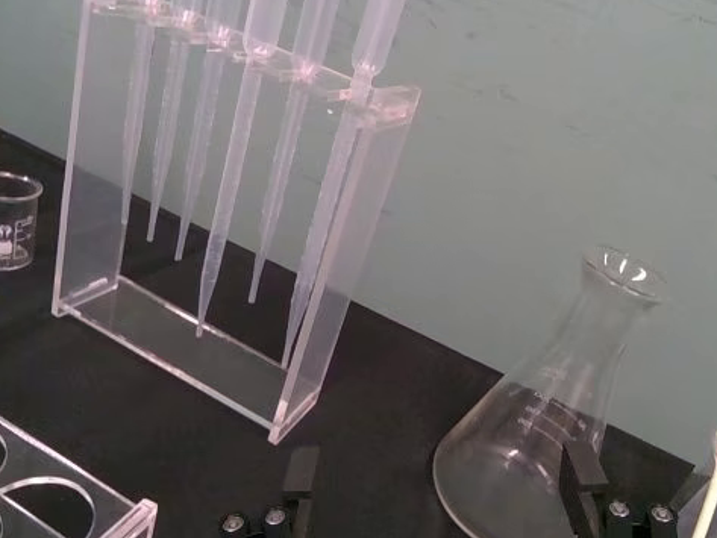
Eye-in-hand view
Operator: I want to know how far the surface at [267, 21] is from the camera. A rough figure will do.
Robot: 25 centimeters.
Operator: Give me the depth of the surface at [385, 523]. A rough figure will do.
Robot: 29 centimeters.
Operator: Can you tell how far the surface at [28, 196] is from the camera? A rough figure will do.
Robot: 39 centimeters.
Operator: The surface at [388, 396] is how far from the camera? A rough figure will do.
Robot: 38 centimeters.
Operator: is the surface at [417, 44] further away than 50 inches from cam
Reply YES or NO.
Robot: NO.
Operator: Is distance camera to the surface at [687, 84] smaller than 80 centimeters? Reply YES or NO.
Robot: YES.
